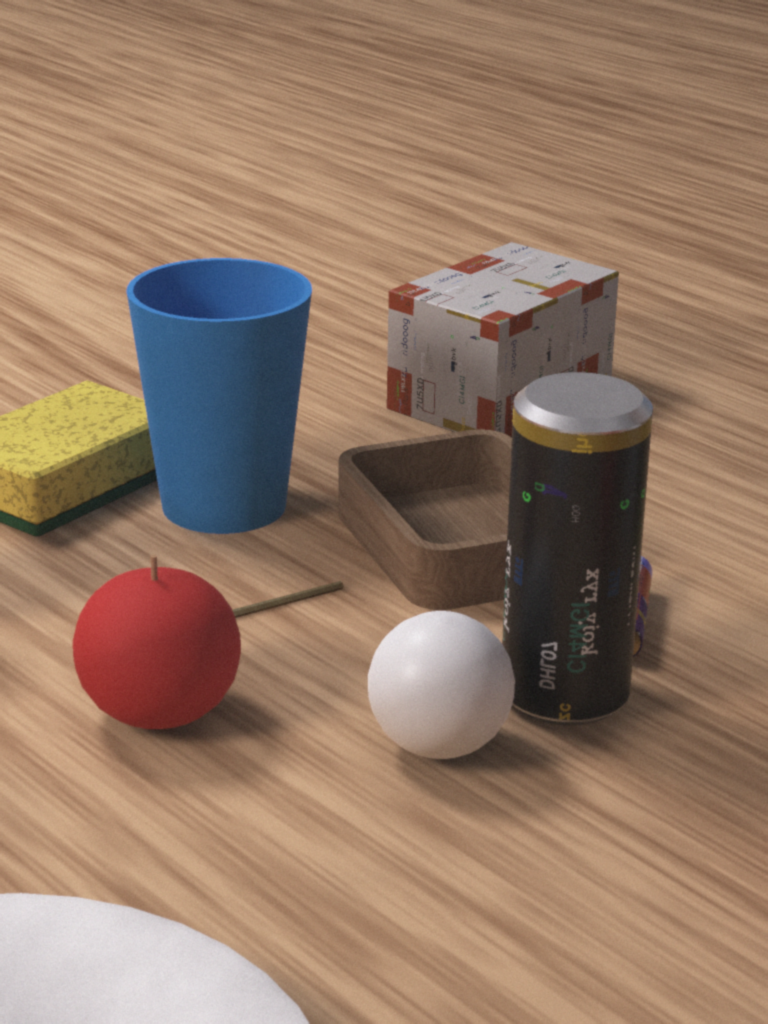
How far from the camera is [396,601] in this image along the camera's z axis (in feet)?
2.968

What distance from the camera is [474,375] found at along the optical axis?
3.442ft

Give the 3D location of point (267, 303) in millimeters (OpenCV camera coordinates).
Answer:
(-56, -100, 976)

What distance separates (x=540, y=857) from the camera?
0.733 m

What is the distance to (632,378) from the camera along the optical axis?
114.4cm

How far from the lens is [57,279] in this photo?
4.185 ft

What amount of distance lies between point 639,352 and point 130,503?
0.343 meters

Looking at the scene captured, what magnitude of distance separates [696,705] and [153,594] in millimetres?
226

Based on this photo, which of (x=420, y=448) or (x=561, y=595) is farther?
(x=420, y=448)

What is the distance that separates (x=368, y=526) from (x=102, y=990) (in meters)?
0.336

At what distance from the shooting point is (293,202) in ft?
4.678

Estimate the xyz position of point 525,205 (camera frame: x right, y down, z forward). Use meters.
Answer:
(0.099, -0.215, 1.428)

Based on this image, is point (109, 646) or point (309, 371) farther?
point (309, 371)

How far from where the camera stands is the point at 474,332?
1039 millimetres

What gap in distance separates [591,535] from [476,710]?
80mm

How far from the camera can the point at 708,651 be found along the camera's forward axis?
2.851 feet

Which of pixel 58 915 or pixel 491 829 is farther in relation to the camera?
pixel 491 829
